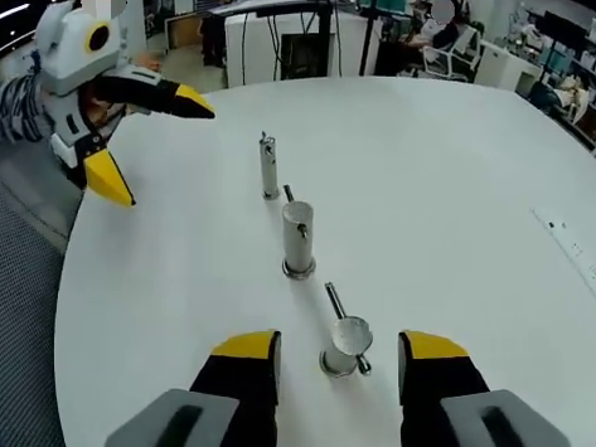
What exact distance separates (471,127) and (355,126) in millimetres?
237

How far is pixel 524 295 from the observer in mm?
181

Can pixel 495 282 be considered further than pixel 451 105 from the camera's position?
No

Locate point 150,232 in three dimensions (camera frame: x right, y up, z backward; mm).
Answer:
(-148, -10, -239)

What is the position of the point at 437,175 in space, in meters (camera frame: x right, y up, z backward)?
(0.171, 0.059, -0.294)

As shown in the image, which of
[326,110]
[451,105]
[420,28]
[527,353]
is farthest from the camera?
[420,28]

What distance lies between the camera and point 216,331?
17.9 cm

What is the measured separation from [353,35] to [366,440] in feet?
6.950

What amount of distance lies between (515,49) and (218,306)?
178.80 inches

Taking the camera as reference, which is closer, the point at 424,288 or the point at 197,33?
the point at 424,288

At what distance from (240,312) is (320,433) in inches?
4.12

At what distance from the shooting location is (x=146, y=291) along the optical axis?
0.198m

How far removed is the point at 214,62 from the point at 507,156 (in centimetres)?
351.2

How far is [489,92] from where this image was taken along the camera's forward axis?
576mm

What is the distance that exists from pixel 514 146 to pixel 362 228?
394 millimetres

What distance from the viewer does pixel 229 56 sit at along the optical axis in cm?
166.5

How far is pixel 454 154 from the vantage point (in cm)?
32.7

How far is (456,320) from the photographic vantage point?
176mm

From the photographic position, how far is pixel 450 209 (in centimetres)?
25.6

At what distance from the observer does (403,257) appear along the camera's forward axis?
21.9 centimetres

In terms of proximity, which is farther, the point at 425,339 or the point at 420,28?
the point at 420,28

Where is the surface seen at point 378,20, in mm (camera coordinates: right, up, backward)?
(560, 1513, -1499)

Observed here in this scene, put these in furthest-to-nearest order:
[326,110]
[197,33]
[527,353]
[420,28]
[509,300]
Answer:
1. [197,33]
2. [420,28]
3. [326,110]
4. [509,300]
5. [527,353]
